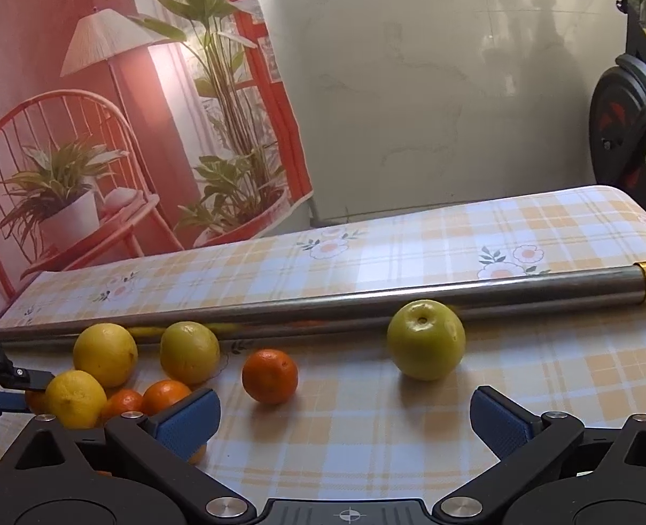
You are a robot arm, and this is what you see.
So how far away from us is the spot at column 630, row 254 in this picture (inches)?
10.4
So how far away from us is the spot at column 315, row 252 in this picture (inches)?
15.6
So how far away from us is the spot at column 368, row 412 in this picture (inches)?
8.8
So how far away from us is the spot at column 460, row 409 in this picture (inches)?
8.2
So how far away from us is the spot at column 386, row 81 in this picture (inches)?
46.2
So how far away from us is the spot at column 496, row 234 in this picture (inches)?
13.4
